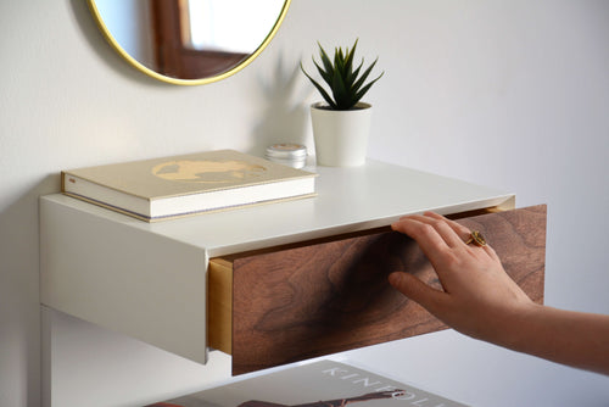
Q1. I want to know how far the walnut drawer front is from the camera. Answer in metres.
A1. ~1.2 m

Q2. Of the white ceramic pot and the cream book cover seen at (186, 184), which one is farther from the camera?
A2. the white ceramic pot

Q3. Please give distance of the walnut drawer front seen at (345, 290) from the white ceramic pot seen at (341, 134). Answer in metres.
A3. ~0.3 m

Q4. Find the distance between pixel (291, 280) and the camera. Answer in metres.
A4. ~1.1 m

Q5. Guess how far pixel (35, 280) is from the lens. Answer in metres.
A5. ~1.3 m

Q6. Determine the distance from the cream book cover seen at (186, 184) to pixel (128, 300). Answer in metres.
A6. ~0.1 m

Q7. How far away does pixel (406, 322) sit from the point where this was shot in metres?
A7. ~1.2 m

